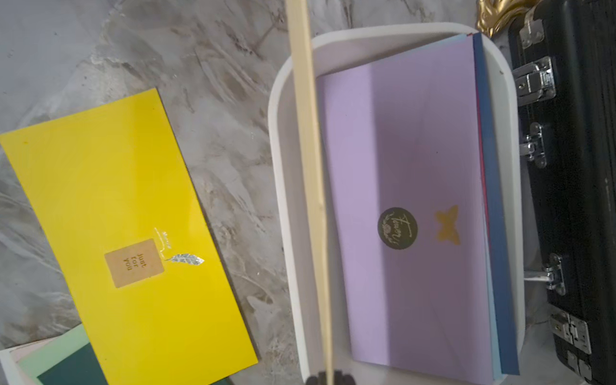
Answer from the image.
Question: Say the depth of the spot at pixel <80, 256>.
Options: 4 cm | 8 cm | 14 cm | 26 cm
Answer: 26 cm

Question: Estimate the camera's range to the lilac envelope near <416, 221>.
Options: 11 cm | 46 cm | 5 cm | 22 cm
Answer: 22 cm

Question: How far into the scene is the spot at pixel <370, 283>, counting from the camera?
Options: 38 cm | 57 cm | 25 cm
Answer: 25 cm

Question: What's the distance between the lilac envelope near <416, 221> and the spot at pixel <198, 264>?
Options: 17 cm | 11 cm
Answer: 17 cm

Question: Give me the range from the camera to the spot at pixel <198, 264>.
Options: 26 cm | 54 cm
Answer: 26 cm

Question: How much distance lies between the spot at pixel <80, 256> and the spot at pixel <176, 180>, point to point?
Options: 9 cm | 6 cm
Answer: 9 cm

